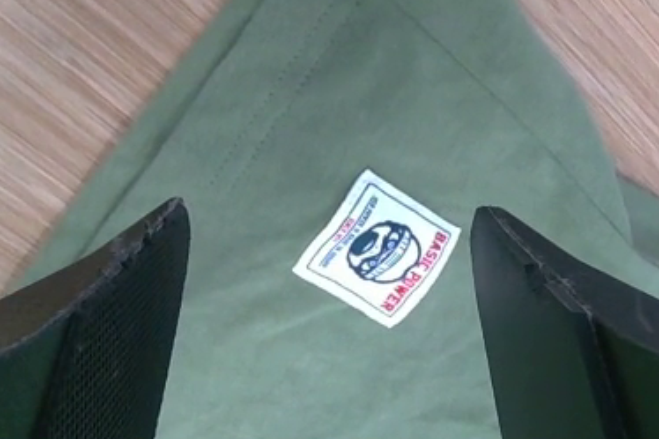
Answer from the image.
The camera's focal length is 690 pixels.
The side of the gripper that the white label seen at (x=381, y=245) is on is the right.
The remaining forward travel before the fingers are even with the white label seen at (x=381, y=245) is 30 mm.
